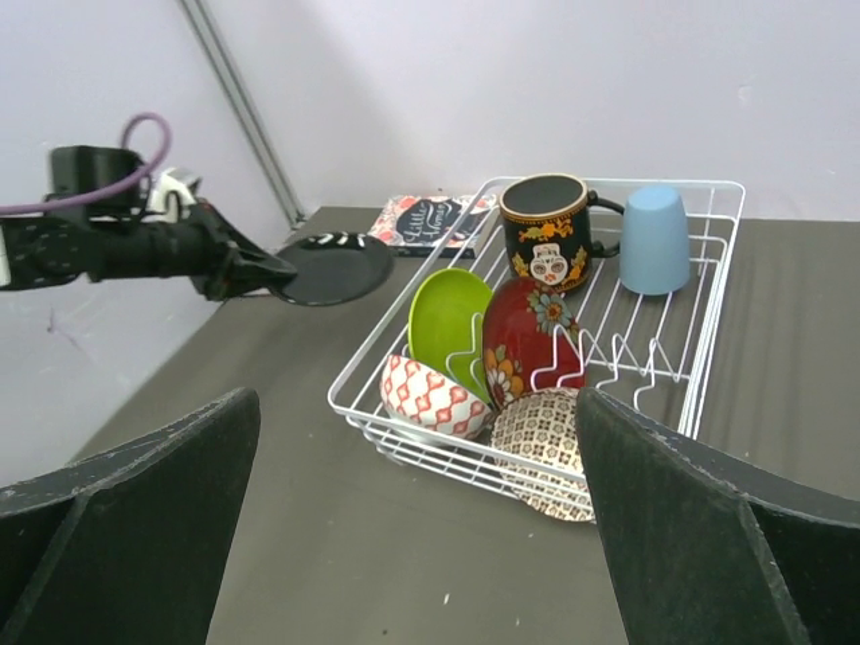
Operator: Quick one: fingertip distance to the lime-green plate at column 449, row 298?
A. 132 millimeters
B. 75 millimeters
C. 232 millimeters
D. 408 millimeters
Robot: D. 408 millimeters
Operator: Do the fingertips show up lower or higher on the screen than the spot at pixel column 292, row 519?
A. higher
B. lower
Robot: A. higher
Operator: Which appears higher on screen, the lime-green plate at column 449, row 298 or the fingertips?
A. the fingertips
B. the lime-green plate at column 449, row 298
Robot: B. the lime-green plate at column 449, row 298
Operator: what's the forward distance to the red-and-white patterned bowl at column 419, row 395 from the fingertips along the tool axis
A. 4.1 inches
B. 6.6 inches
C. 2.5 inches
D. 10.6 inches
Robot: B. 6.6 inches
